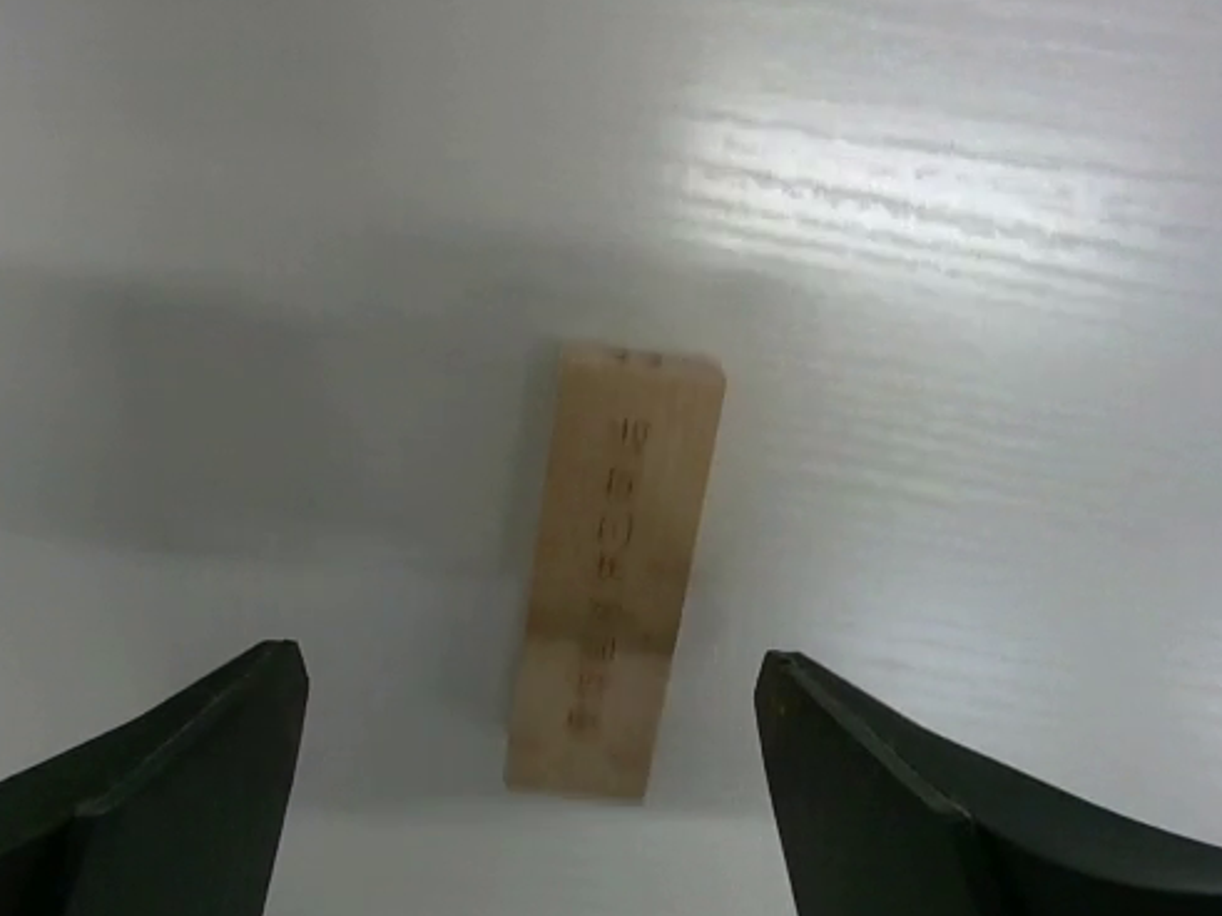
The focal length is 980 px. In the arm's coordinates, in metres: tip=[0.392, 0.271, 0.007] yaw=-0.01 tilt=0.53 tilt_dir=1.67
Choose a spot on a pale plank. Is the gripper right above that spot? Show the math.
Pale plank: at (615, 573)
Spot straight below the gripper: (527, 638)
Error right in the image ~ 0.014 m
Error up in the image ~ 0.012 m
Image right, in the arm's axes = (cos(yaw), sin(yaw)) = (cos(-0.01), sin(-0.01)) = (1.000, -0.010)
Image up, in the arm's axes = (-sin(yaw), cos(yaw)) = (0.010, 1.000)
Move = error right * image right + error up * image up = 0.014 * (1.000, -0.010) + 0.012 * (0.010, 1.000) = (0.014, 0.012) m
Goal = tip + move = (0.392, 0.271) + (0.014, 0.012) = (0.406, 0.283) m
Distance to move = sqrt(0.014**2 + 0.012**2) = 0.018 m
Lined up (within 0.02 m)? 0.018 < 0.02, so yes
